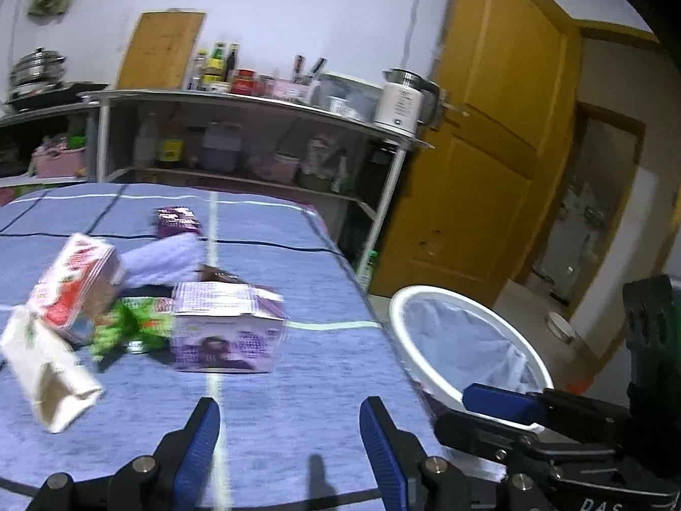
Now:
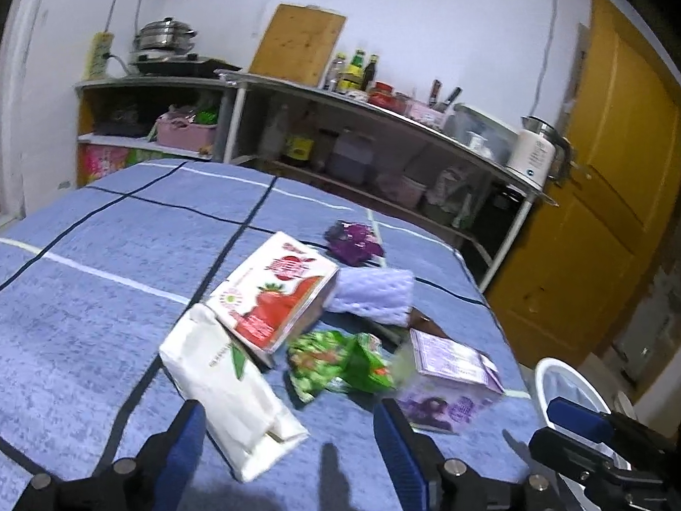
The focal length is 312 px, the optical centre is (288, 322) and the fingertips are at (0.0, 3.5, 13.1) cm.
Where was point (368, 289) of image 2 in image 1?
[156, 259]
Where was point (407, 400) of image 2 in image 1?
[181, 345]
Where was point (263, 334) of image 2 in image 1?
[62, 316]
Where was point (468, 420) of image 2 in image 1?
[266, 355]
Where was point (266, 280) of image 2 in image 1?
[64, 274]
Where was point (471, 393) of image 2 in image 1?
[249, 326]
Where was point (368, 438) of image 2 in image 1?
[161, 387]
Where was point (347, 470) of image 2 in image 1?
[138, 416]
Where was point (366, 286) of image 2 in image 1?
[153, 257]
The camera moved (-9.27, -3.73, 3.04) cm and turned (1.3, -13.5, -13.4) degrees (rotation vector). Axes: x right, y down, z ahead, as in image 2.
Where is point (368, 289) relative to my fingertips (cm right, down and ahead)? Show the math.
In image 1: (156, 259)
Lens distortion: too large to triangulate
Depth by eye ≈ 21.5 cm
Right of the camera ≈ 5.7 cm
Down from the camera ≈ -2.4 cm
Offset = (right, down, depth) − fingertips = (5.7, -2.4, 21.5) − (0.0, 3.5, 13.1) = (5.7, -5.9, 8.4) cm
Is that point where the fingertips would close? no
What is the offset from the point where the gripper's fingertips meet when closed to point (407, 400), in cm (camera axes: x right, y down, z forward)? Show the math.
In image 1: (181, 345)
Lens distortion: too large to triangulate
Depth by eye ≈ 16.9 cm
Right of the camera ≈ 7.0 cm
Down from the camera ≈ 4.5 cm
Offset = (right, down, depth) − fingertips = (7.0, 4.5, 16.9) − (0.0, 3.5, 13.1) = (7.0, 1.0, 3.8) cm
Is that point where the fingertips would close? no
